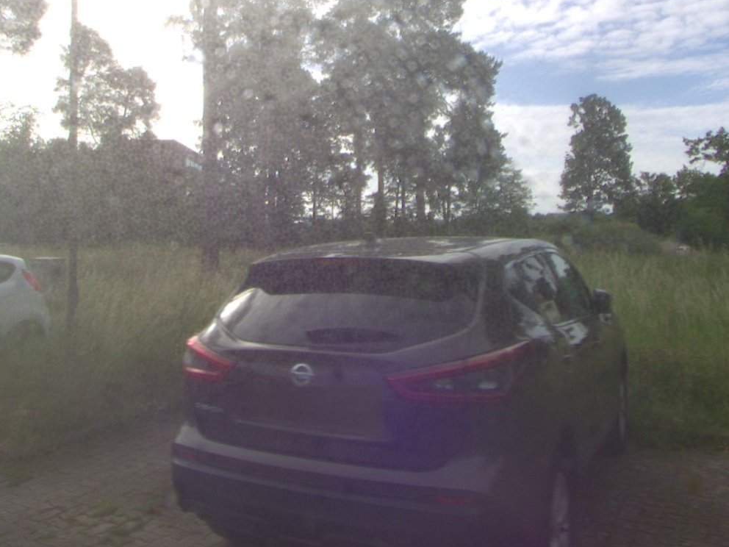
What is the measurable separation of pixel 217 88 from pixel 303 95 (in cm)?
3112

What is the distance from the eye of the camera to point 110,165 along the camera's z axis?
219ft

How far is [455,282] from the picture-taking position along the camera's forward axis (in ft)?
10.5

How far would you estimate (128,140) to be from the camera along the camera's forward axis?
216 feet

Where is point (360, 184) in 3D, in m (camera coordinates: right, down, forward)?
(-0.38, -5.99, 50.48)

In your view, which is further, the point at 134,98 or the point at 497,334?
the point at 134,98

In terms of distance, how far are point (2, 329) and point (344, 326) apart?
4717 mm

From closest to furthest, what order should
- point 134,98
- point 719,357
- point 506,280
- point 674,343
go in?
point 506,280, point 719,357, point 674,343, point 134,98

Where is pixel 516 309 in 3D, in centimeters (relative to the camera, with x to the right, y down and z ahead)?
(63, 15, 319)

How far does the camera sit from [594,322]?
4.68 meters

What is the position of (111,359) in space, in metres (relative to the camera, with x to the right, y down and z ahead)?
(-2.31, 0.76, 6.40)

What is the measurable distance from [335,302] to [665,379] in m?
4.08

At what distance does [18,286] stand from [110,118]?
204 ft

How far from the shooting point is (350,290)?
130 inches

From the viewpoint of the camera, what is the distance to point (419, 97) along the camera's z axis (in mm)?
49326

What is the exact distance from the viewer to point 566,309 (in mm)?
4060

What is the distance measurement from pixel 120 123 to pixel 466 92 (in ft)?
104

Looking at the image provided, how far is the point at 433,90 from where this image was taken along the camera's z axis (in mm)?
52612

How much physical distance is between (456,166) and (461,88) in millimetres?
5985

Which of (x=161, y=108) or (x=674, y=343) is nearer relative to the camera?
(x=674, y=343)

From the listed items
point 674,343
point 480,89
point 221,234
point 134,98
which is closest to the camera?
point 674,343

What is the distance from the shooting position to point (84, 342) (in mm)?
6618

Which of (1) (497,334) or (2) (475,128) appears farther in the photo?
(2) (475,128)
